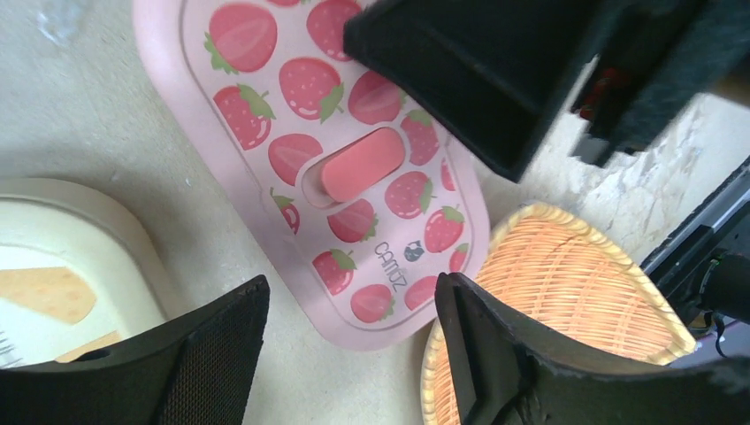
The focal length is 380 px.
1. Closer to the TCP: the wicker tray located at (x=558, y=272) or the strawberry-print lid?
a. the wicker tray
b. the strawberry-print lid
b
